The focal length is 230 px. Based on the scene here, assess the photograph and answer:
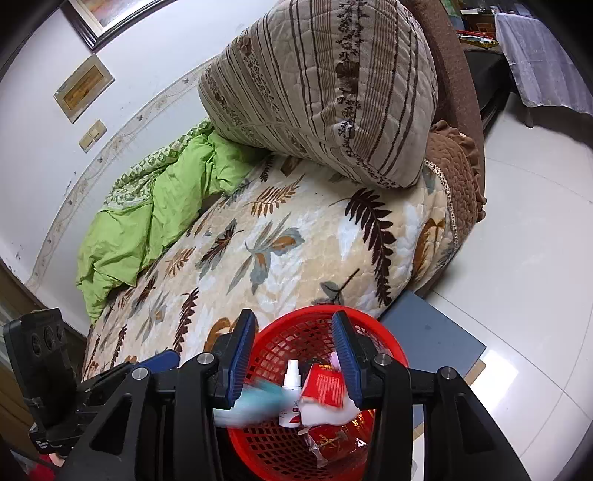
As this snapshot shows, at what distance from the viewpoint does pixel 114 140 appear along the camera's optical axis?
77.0 cm

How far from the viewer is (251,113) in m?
0.49

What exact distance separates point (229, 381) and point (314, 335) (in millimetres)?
226

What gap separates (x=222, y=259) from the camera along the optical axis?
0.47m

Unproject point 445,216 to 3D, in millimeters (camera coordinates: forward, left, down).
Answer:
(330, -267, -69)

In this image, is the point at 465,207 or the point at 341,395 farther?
the point at 465,207

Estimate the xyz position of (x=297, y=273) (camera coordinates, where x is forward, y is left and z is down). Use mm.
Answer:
(326, -6, 27)

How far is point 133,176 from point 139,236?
13.61 inches

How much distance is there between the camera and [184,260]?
0.60 m

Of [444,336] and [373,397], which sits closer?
[373,397]

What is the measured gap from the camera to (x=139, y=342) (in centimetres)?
46.0

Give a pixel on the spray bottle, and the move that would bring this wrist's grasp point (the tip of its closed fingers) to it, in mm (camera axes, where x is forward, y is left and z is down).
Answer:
(291, 385), offset (143, 3, 139)

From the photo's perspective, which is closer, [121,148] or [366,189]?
[366,189]

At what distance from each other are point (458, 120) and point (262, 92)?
43.7cm

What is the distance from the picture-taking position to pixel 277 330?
0.27m

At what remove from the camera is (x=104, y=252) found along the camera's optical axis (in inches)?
27.26

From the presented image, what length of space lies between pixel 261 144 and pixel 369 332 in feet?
2.11

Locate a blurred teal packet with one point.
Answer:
(259, 402)

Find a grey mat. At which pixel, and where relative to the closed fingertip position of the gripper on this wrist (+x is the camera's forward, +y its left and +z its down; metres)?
[426, 333], offset (0.184, -0.221, 0.093)

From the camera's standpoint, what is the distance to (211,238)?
23.08 inches

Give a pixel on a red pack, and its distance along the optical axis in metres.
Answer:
[326,385], 0.230 metres

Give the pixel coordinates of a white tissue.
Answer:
[326, 413]
